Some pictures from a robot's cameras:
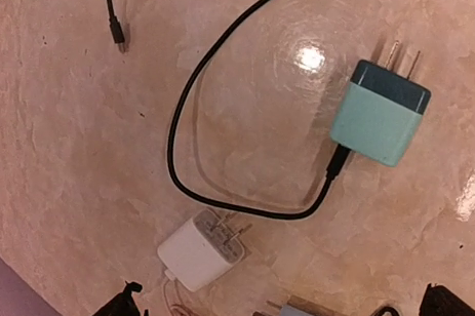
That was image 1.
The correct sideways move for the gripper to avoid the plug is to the left.
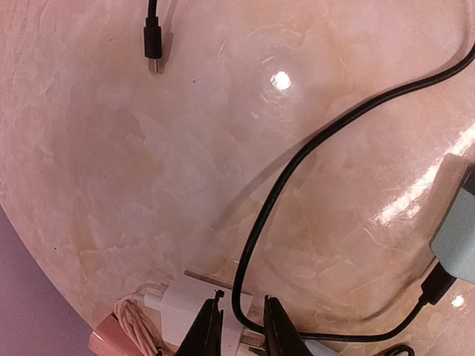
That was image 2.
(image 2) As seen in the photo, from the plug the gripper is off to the right.
